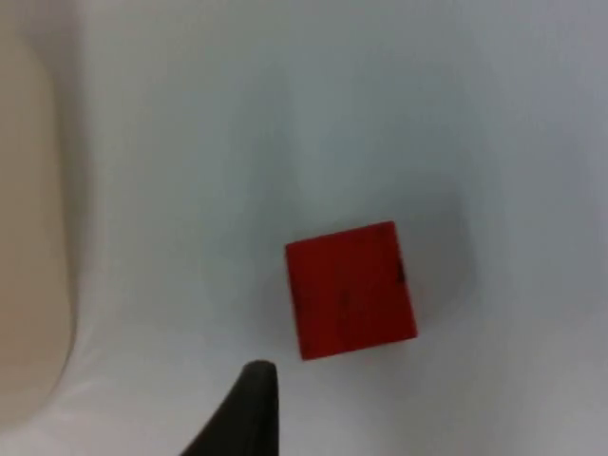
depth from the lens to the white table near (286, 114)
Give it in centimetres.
about 31.0 cm
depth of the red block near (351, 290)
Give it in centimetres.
about 23.4 cm
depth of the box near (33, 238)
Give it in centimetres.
about 27.4 cm
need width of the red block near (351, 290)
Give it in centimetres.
about 4.7 cm
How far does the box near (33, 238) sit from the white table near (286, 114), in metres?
about 0.140 m
